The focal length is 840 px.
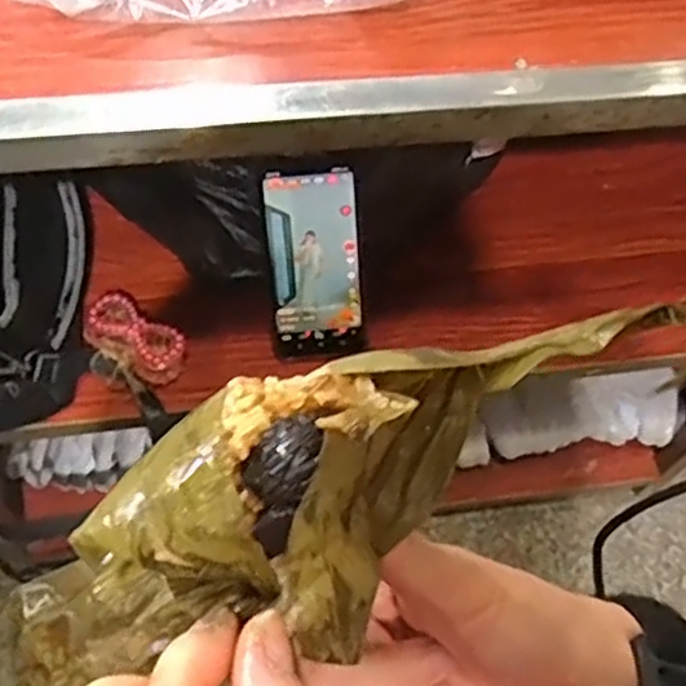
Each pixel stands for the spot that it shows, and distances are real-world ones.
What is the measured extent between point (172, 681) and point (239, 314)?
1.708 feet

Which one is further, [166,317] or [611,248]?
[611,248]

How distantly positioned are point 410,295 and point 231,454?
0.54 meters

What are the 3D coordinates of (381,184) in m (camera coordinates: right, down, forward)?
(0.034, -0.141, 0.726)

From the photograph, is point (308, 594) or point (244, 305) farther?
point (244, 305)

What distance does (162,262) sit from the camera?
0.72 meters

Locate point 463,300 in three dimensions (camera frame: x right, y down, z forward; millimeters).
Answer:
(107, -40, 751)

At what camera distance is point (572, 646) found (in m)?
0.28

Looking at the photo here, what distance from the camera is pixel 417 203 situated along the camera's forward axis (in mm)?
745

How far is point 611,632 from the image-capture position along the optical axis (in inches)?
11.66

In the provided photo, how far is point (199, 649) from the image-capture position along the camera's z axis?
0.672ft

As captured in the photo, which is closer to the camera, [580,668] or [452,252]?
[580,668]

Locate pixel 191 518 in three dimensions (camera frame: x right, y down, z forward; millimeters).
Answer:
(-36, 41, 203)

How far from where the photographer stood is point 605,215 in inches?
31.92

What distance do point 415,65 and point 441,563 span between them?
0.906 feet

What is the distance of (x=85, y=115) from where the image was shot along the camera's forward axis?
391mm

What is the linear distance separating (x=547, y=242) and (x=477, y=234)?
0.241ft

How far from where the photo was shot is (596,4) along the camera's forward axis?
47.1 cm

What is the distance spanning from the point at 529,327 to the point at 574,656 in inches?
19.26

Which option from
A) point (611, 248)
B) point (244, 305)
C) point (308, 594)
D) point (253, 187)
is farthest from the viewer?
point (611, 248)

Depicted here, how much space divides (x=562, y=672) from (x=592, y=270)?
55.8cm

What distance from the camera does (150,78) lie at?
41.9 cm

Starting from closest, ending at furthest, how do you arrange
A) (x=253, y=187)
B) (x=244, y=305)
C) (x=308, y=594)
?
(x=308, y=594) < (x=253, y=187) < (x=244, y=305)
